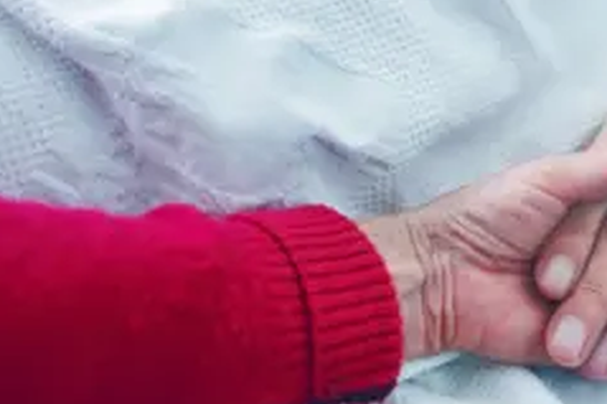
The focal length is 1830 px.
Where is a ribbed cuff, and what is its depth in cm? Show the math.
Pixel: (341, 303)
Edges: (306, 207), (374, 400)
Size in pixels = sqrt((374 - 306)**2 + (400 - 207)**2) = 205 px
True size ~ 8.4 cm
Distance from the camera = focal length * true size / size in pixels = 1830 * 8.4 / 205 = 75.0 cm
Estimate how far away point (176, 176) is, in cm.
78.0
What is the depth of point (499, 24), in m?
0.86
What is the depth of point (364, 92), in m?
0.81
